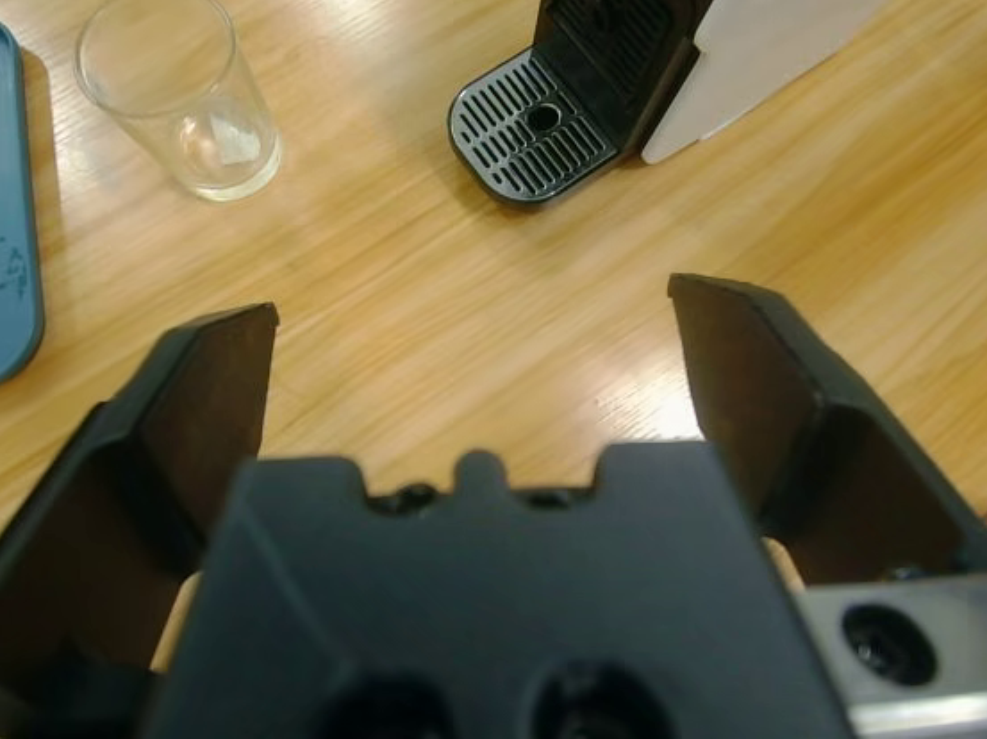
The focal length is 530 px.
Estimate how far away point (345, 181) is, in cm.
31.4
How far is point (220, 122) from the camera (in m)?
0.252
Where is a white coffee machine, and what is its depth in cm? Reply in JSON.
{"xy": [673, 29], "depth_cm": 21.5}
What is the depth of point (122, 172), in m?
0.310
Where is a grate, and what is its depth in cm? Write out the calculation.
Location: (522, 132)
Edge pixels: (479, 79), (567, 187)
Size in the image = sqrt((567 - 479)^2 + (187 - 79)^2) = 139 px
Real size: about 8.1 cm
Depth = focal length * real size / size in the image = 530 * 8.1 / 139 = 30.9 cm
